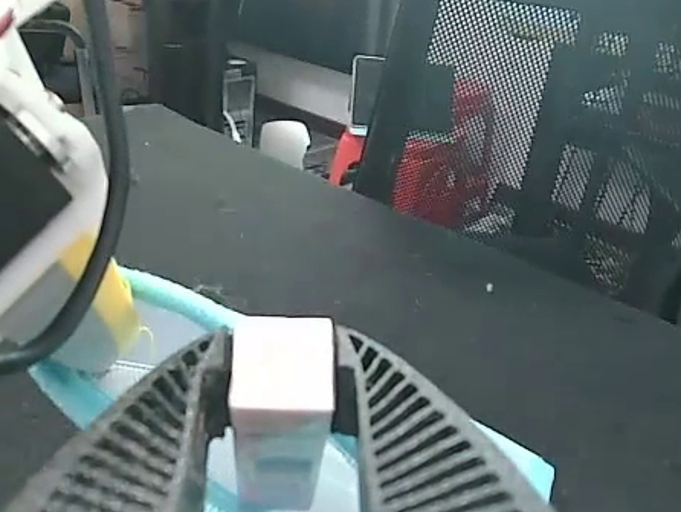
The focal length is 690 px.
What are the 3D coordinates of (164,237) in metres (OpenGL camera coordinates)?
(-0.114, 0.012, -0.444)

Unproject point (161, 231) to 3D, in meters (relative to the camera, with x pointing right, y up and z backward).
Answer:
(-0.117, 0.016, -0.449)

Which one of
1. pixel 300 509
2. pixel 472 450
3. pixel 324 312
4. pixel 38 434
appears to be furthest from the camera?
pixel 324 312

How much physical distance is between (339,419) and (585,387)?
0.908 feet

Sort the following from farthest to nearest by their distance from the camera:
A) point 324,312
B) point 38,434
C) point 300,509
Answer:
point 324,312 > point 38,434 > point 300,509

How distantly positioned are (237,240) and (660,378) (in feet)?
0.85

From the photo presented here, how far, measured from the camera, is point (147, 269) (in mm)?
411

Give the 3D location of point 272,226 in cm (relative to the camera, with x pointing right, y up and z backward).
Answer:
(-4.6, 2.0, -46.9)

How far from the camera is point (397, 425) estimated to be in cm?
10.1

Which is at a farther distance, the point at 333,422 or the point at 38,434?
the point at 38,434

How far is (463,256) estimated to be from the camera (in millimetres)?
461

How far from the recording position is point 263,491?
13.6cm

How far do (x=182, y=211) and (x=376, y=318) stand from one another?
0.17 meters

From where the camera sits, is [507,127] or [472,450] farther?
[507,127]

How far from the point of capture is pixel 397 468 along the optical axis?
93mm

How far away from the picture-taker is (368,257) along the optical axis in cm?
44.7

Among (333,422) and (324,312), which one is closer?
(333,422)

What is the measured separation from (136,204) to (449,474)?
1.384 ft

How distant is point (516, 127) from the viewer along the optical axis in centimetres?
57.4

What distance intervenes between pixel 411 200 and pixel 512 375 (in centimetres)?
29.4

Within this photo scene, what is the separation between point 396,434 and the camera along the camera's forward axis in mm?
99

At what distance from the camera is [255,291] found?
404 mm

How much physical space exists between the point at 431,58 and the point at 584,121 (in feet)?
0.44
